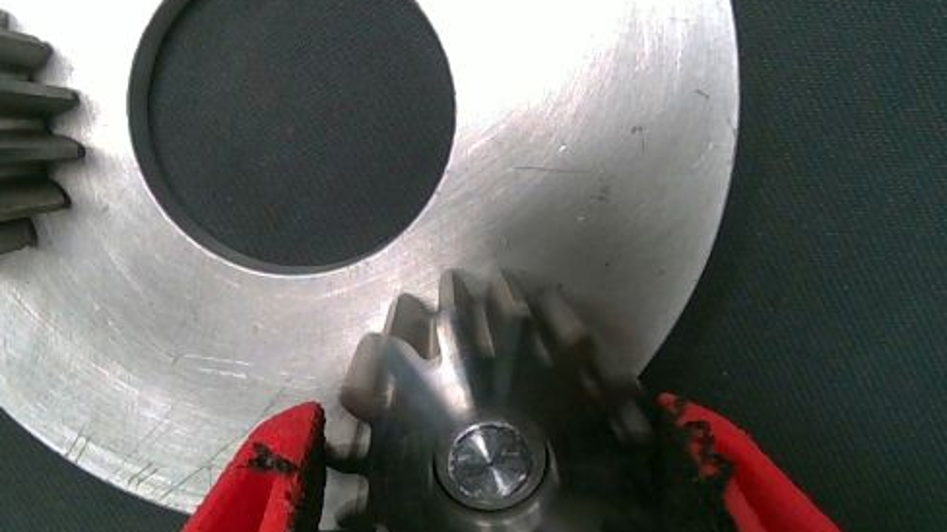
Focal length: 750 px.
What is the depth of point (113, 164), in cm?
11.7
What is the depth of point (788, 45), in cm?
12.0
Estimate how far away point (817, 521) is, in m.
0.070
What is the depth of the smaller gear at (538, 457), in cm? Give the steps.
Real size ≈ 3.5 cm
Edge pixels: (360, 421), (642, 479)
Apparent size = sqrt((642 - 360)^2 + (479 - 421)^2) = 288 px
Distance = focal length * real size / apparent size = 750 * 3.5 / 288 = 9.1 cm
